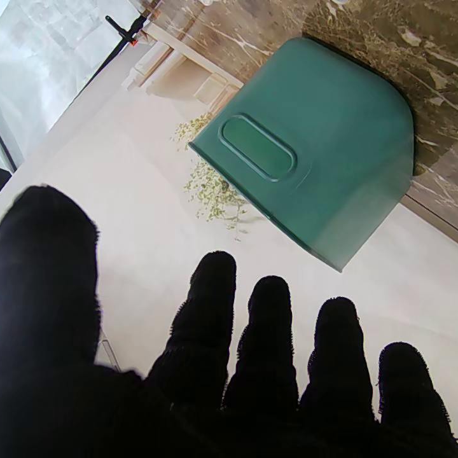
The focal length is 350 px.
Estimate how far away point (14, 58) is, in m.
1.99
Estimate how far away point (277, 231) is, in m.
0.69
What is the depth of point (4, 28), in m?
2.12
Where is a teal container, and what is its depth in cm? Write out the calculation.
Pixel: (308, 140)
Edges: (261, 211), (381, 77)
Size in pixels = √((381 − 261)² + (211 − 77)²) = 180 px
Actual size ≈ 14.3 cm
Depth = focal length × actual size / size in pixels = 350 × 14.3 / 180 = 27.8 cm
